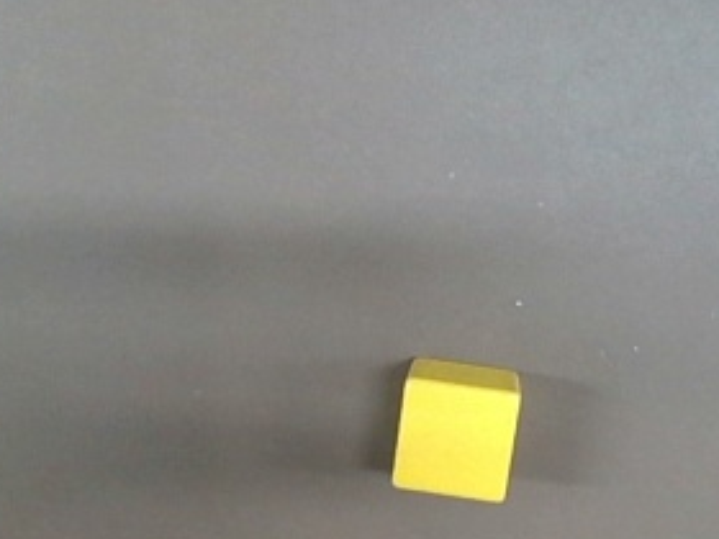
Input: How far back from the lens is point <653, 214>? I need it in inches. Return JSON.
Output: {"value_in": 17.5}
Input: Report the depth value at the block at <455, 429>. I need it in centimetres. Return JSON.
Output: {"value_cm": 41.8}
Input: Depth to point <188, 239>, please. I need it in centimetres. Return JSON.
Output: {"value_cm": 47.4}
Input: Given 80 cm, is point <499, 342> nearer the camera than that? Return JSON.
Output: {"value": true}
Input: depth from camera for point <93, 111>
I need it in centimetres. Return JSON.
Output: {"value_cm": 47.4}
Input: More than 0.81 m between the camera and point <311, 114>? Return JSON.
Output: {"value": false}
